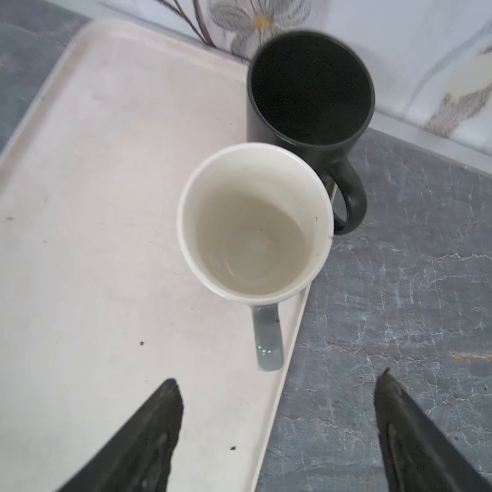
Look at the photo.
In the direction the gripper is pointing, how far off is the beige tray at <62, 310>? Answer in centimetres. Just the number. -> 10.9
What's the horizontal offset of the beige tray at <62, 310> from the tool tip in this view? Answer in centimetres. -> left 16.4
